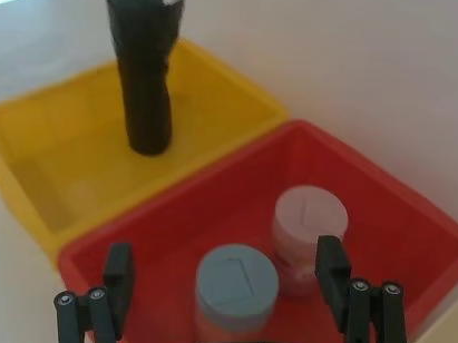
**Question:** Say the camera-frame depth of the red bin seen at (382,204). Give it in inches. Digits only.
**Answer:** 14.0

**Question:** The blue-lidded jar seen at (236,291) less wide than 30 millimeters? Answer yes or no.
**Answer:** No

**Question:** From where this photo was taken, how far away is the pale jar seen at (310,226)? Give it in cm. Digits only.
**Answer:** 29.7

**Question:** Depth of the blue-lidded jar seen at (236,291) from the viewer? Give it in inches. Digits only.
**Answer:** 10.1

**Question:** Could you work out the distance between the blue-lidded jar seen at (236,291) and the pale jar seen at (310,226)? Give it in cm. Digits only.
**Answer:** 7.3

